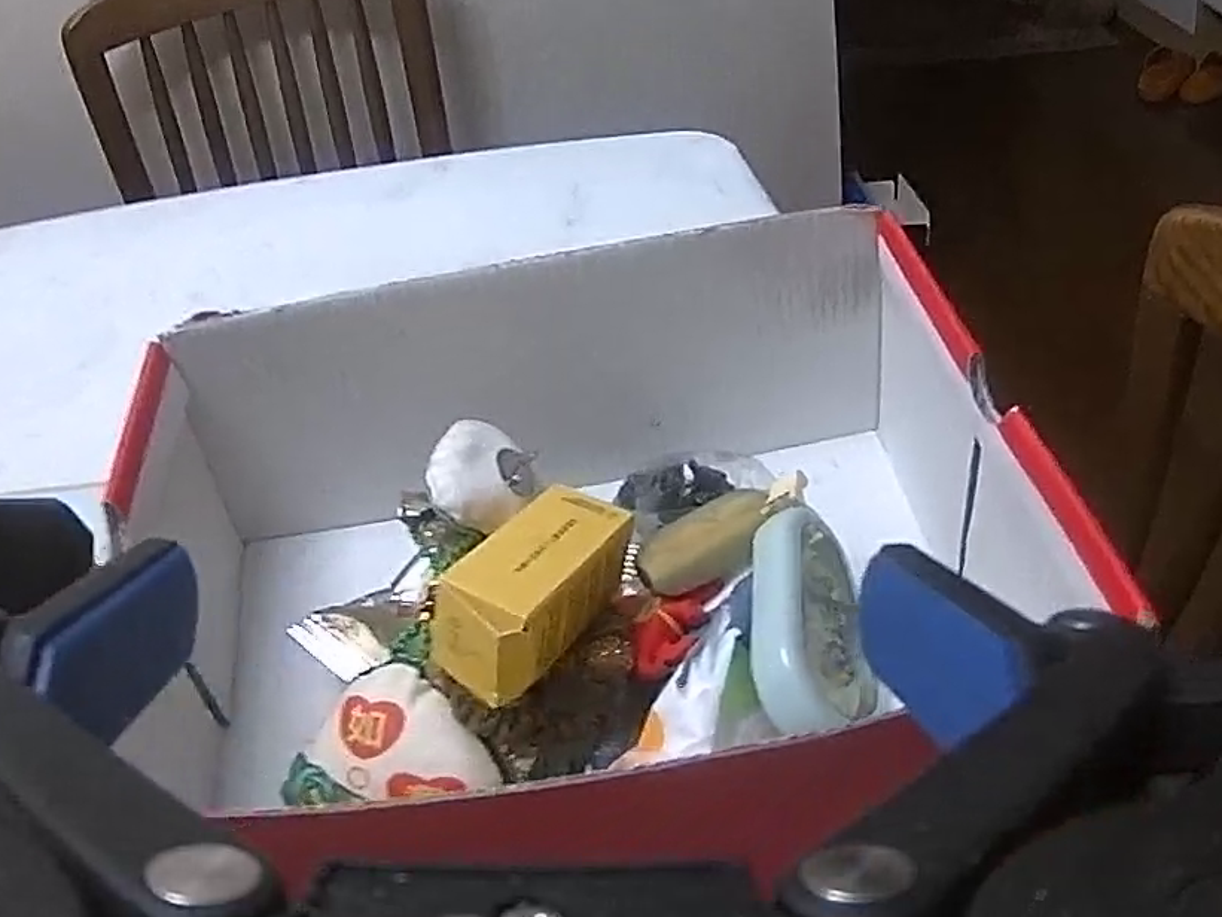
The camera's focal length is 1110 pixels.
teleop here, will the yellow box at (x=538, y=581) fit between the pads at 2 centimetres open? No.
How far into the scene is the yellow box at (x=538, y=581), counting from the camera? 0.313 metres.
